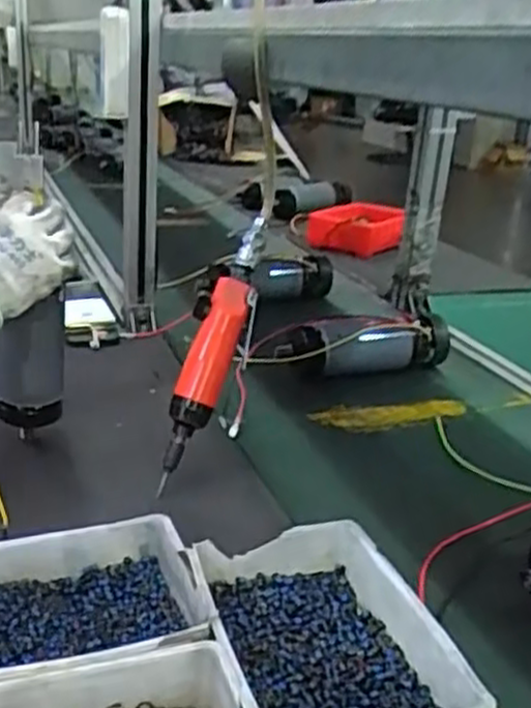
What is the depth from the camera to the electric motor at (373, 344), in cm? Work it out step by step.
Edge pixels: (275, 351), (450, 338)
Real size across the line of sight: about 23.0 cm
Apparent size = sqrt((450 - 275)^2 + (351 - 338)^2) = 175 px
Focal length: about 800 px
Distance from the camera = focal length * real size / apparent size = 800 * 23.0 / 175 = 105.1 cm
